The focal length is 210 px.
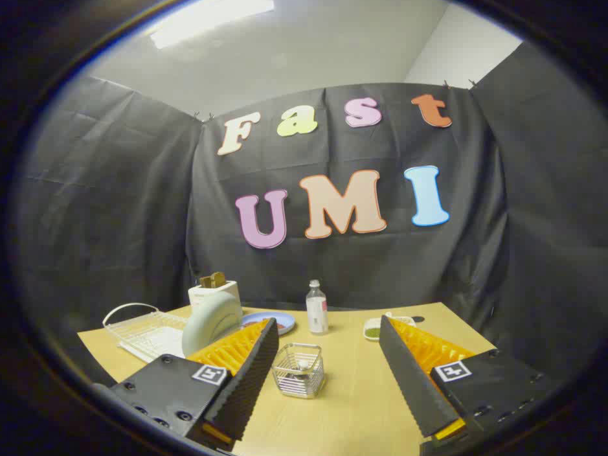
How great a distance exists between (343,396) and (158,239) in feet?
3.394

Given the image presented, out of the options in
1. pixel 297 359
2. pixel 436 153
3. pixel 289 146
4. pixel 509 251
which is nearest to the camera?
pixel 297 359

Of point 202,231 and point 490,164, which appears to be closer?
point 490,164

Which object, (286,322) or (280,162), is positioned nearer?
(286,322)

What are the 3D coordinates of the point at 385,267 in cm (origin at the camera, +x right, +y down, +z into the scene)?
(33.4, 18.8, 81.4)

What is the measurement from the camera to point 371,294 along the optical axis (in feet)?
2.718

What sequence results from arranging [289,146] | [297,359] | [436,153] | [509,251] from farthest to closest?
[289,146] → [436,153] → [509,251] → [297,359]

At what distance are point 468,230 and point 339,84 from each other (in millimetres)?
1134

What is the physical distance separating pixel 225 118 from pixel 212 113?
206mm

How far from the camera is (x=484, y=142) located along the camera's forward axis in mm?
627

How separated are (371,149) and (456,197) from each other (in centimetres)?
44.6

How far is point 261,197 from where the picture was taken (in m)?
1.031

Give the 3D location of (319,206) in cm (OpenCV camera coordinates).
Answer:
(6.7, -10.7, 92.9)

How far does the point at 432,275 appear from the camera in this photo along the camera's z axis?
72.4 cm

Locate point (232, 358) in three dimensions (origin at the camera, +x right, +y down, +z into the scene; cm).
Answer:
(-4.1, 7.6, 8.6)

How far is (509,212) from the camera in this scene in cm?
57.9

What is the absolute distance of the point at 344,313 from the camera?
2.348 ft

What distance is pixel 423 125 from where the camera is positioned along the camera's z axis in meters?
0.783

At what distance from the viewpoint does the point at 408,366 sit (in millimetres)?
72

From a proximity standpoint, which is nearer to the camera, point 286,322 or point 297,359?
point 297,359

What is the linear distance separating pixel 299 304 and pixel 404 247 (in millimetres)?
562

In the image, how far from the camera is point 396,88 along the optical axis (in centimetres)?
83.7

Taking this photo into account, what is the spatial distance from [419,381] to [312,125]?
1132 mm
